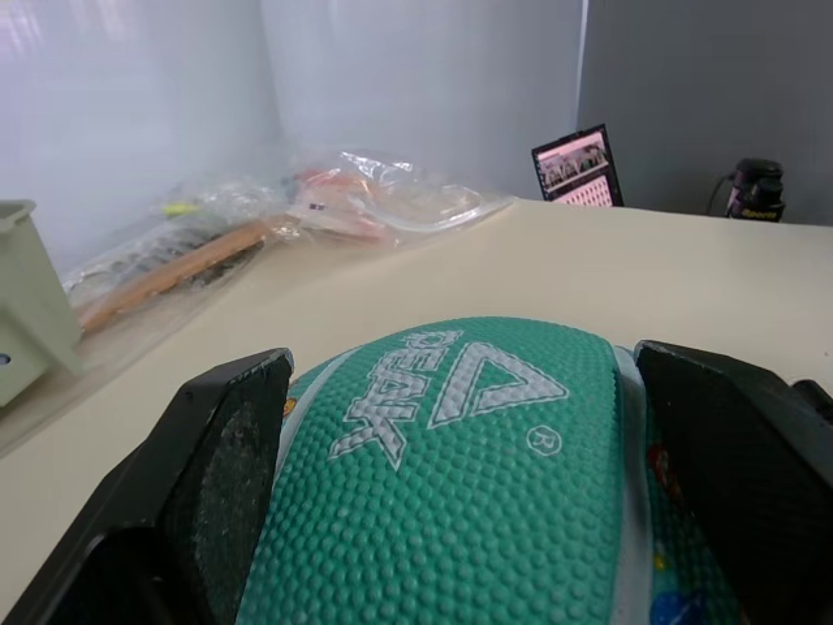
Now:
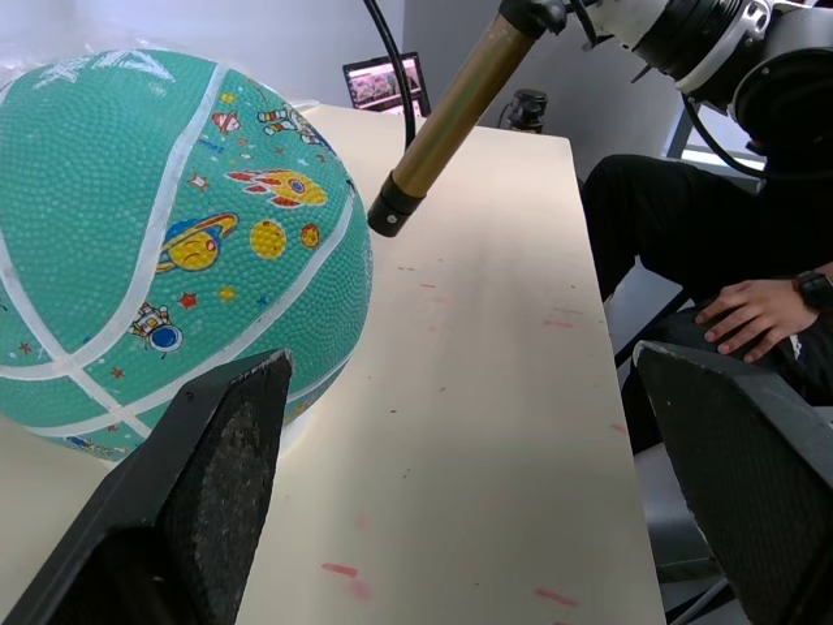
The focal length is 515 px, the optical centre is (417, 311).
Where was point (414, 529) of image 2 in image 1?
out of view
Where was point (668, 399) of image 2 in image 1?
on the gripper
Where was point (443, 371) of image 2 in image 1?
out of view
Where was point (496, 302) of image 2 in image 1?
out of view
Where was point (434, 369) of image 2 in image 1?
out of view
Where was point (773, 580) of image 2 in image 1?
on the gripper
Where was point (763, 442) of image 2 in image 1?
on the gripper
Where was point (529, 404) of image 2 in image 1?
out of view
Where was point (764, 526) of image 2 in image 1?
on the gripper
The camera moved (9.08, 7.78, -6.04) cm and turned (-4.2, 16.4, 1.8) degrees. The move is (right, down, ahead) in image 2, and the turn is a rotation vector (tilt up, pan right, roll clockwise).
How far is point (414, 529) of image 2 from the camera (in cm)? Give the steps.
Same point in image 1: out of view, so can't triangulate
Depth by eye ≈ 22.3 cm
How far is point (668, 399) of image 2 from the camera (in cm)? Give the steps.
Same point in image 1: it moves with the camera, so can't triangulate
Depth by eye ≈ 9.3 cm
